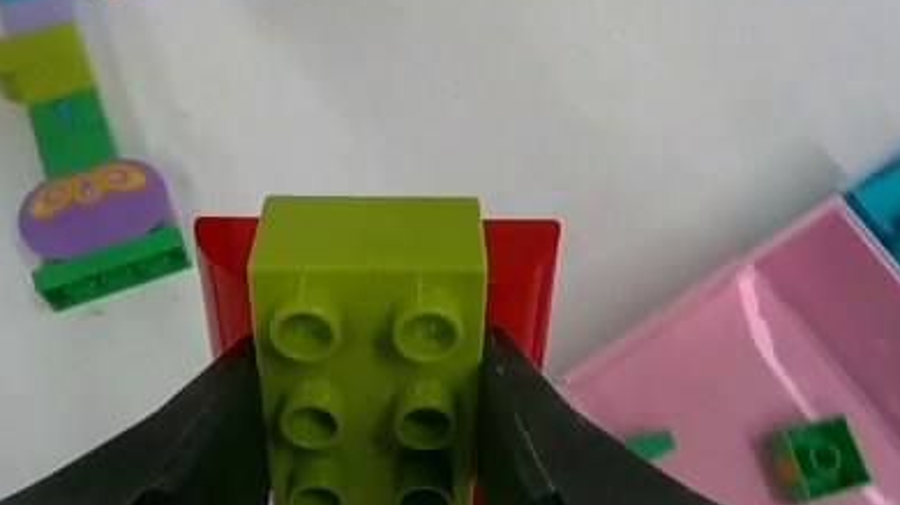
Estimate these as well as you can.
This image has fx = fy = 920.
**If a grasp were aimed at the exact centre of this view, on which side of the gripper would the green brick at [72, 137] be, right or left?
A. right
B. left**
B

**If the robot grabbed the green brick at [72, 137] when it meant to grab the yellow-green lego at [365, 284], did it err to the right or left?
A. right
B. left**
B

